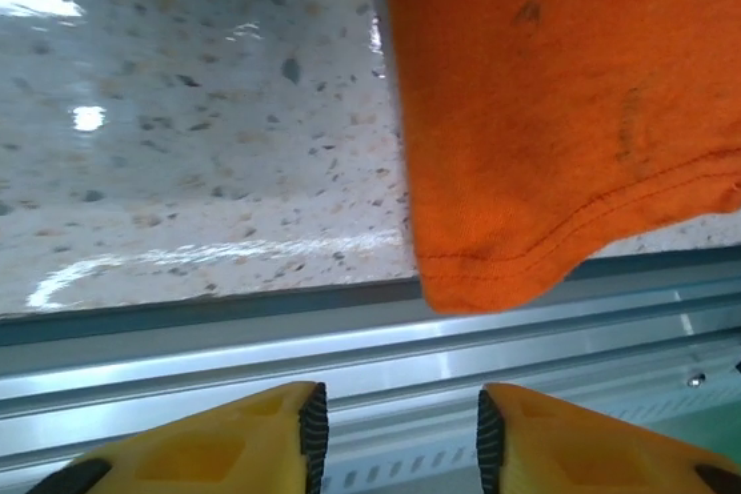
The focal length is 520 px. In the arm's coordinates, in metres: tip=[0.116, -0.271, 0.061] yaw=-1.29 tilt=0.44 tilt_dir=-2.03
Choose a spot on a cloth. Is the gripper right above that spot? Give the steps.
Cloth: pixel (608, 65)
Where the gripper would land: (334, 222)
Gap right in the picture ≈ 0.064 m
Gap up in the picture ≈ 0.034 m
Picture right, in the arm's axes = (cos(yaw), sin(yaw)) = (cos(-1.29), sin(-1.29)) = (0.277, -0.961)
Picture up, in the arm's axes = (-sin(yaw), cos(yaw)) = (0.961, 0.277)
Move = gap right × picture right + gap up × picture up = 0.064 × (0.277, -0.961) + 0.034 × (0.961, 0.277) = (0.050, -0.052) m
Goal = tip + move = (0.116, -0.271) + (0.050, -0.052) = (0.166, -0.323) m
Length of the move = √(0.050² + (-0.052)²) = 0.072 m
Lined up (within 0.02 m)? 0.072 ≥ 0.02, so no
